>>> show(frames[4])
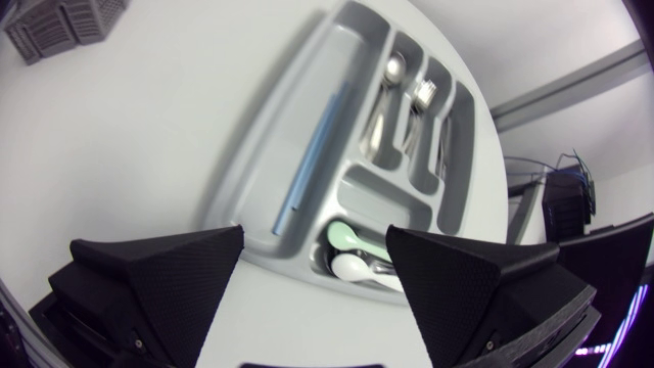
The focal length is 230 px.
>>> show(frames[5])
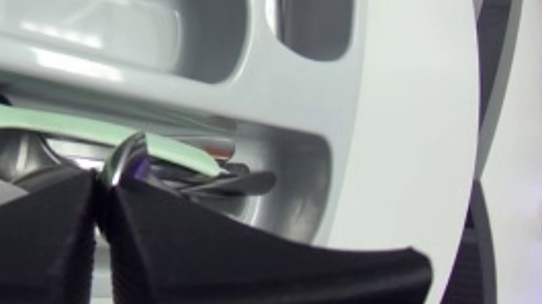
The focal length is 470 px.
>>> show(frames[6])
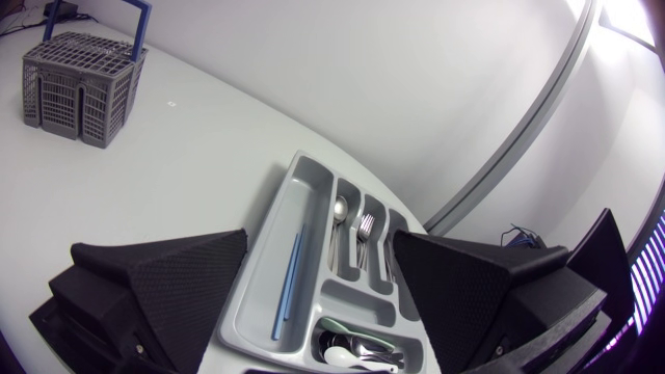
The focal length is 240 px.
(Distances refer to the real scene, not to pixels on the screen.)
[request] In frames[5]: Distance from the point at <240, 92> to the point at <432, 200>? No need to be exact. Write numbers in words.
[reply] ten inches
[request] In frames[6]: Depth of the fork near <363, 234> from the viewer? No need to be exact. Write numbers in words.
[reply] eighteen inches
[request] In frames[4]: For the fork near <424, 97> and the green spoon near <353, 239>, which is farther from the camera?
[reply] the fork
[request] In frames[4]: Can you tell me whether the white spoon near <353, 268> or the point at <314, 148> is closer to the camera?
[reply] the white spoon near <353, 268>
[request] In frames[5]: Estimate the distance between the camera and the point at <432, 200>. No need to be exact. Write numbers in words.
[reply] fourteen inches
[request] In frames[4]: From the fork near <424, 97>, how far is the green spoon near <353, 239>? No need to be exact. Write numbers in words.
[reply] ten inches
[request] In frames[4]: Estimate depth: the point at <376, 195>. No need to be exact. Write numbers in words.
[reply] ten inches
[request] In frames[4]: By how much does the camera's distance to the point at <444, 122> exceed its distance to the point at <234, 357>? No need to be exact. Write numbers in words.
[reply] seven inches
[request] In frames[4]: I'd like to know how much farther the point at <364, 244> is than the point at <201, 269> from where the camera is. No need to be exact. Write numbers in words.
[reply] six inches
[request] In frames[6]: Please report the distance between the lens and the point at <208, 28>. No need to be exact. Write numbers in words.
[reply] twenty-two inches
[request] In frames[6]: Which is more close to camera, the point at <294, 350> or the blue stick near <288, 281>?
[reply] the point at <294, 350>
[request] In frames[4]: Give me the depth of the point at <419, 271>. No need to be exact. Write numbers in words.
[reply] three inches
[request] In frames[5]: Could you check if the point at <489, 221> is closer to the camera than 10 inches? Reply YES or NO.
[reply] NO
